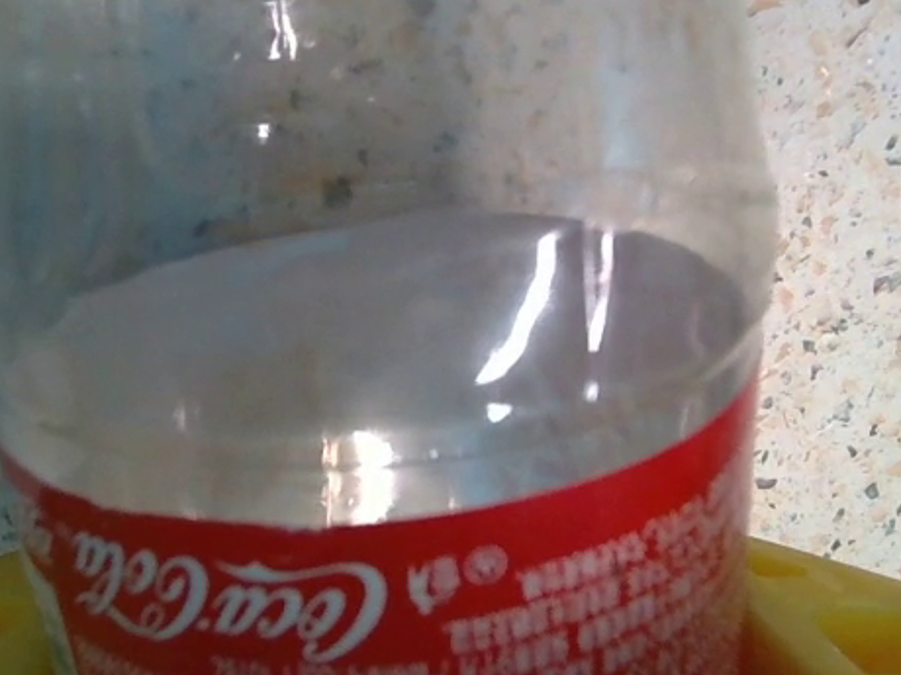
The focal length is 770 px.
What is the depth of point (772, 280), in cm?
11.3
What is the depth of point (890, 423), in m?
0.128
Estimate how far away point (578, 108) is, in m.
0.099
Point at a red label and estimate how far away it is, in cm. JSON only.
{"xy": [563, 623], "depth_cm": 5.1}
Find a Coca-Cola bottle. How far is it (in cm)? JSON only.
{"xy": [373, 206], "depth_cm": 9.6}
